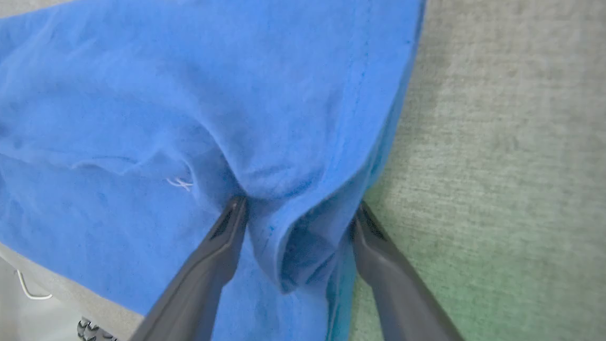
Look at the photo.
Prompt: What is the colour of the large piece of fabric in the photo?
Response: Blue

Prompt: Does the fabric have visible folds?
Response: Yes, the fabric has visible folds.

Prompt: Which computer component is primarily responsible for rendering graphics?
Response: The graphics processing unit (GPU)

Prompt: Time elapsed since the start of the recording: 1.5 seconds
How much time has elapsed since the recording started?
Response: The elapsed time is 1.5 seconds.

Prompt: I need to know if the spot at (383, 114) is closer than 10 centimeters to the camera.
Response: Yes.

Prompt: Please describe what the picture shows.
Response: Two dark gripper fingers are positioned around a bunched part of a blue cloth lying on a greyish-beige and greenish surface.

